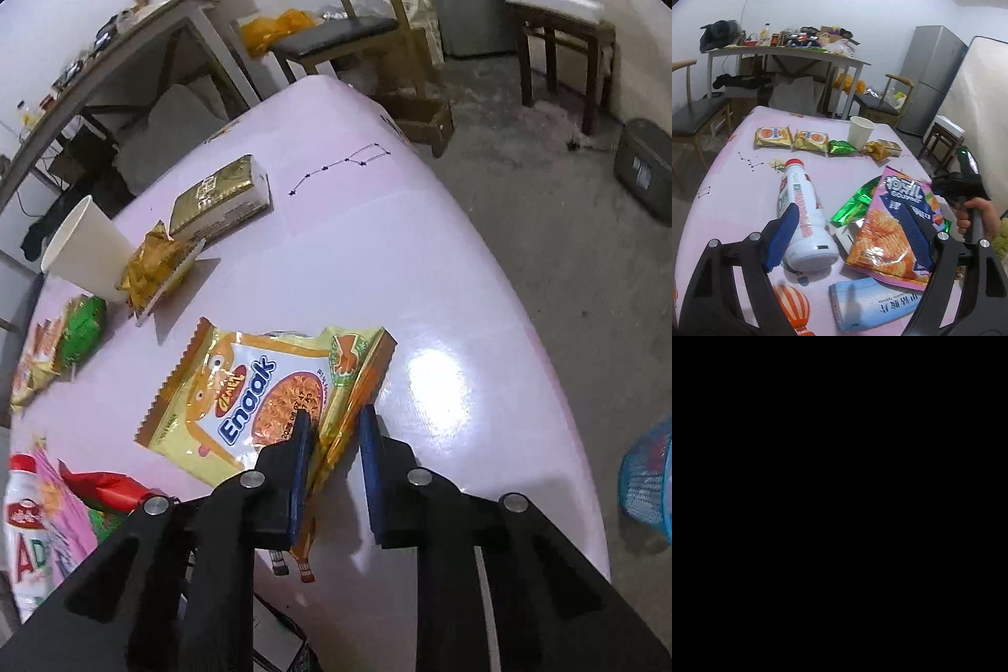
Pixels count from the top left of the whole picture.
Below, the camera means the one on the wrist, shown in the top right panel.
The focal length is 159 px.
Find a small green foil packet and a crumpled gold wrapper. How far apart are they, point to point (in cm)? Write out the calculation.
Small green foil packet: pixel (841, 147), depth ≈ 40.4 cm
Crumpled gold wrapper: pixel (874, 151), depth ≈ 44.4 cm
Difference in the image plane ≈ 9.3 cm
Depth difference = 44.4 − 40.4 = 4.0 cm
Total distance = √(difference in the image plane² + depth difference²) = √(9.3² + 4.0²) = 10.1 cm
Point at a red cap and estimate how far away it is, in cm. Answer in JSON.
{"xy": [794, 161], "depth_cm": 27.8}
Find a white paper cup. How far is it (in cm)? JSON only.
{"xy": [860, 131], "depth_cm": 41.1}
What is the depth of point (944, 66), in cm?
146.1
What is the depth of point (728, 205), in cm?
20.2
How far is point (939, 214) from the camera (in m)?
0.249
